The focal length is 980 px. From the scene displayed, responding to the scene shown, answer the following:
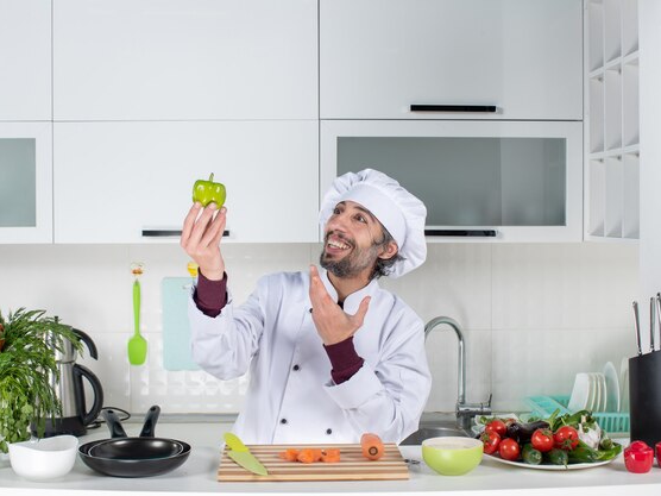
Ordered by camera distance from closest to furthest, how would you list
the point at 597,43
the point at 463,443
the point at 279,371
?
the point at 463,443 < the point at 279,371 < the point at 597,43

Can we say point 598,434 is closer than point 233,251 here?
Yes

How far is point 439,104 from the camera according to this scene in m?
2.92

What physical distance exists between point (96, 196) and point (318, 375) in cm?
91

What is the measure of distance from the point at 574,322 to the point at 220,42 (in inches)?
60.6

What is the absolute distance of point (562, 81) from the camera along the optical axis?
2958 mm

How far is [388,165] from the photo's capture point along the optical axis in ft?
9.71

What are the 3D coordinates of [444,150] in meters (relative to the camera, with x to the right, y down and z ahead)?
(0.34, -0.29, 2.96)

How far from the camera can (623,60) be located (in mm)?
2688

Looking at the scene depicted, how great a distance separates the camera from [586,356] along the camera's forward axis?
133 inches

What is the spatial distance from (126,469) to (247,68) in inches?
55.9

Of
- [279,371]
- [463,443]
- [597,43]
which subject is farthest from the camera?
[597,43]

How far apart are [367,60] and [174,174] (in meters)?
0.66

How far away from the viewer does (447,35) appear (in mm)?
2931

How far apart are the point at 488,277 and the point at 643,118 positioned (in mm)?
1000

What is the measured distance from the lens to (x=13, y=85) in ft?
9.41

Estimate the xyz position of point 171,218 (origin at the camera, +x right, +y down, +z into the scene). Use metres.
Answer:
(-0.47, -0.09, 2.88)

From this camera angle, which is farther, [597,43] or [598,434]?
[597,43]

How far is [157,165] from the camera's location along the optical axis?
288cm

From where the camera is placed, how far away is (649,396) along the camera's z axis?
2087mm

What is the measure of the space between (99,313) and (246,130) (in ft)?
2.90

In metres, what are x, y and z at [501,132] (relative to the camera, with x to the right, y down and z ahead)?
(0.51, -0.35, 2.94)

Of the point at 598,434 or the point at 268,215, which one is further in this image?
the point at 268,215
